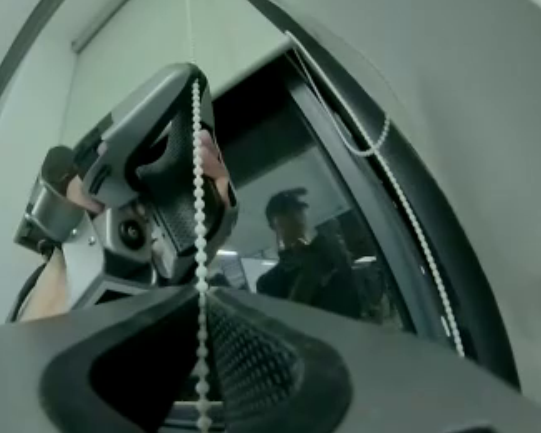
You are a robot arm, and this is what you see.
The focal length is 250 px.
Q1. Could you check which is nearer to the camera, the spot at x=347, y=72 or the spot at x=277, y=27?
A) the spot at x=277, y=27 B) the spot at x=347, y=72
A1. B

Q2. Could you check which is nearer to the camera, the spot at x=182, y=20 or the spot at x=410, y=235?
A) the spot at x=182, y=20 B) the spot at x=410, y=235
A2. B

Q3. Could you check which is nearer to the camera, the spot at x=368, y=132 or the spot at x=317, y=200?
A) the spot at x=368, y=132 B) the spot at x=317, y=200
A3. A

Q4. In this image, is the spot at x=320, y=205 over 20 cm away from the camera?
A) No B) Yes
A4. B

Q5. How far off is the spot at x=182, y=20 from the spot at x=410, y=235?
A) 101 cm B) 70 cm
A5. B

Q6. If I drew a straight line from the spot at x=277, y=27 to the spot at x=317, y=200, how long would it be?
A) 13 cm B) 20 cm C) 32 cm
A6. C

